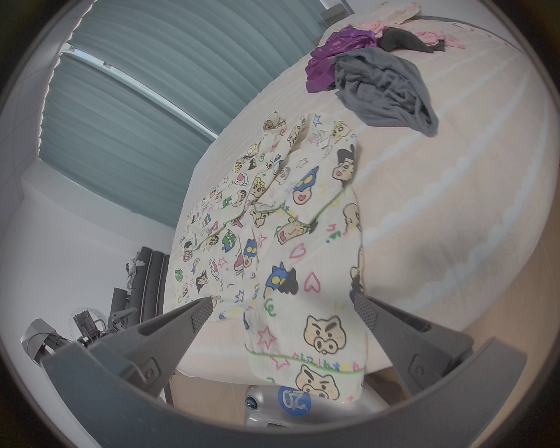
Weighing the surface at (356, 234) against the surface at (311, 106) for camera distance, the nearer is the surface at (356, 234).
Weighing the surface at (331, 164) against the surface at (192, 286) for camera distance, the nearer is the surface at (331, 164).
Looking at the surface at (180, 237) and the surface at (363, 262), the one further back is the surface at (180, 237).
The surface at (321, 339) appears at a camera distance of 122mm.
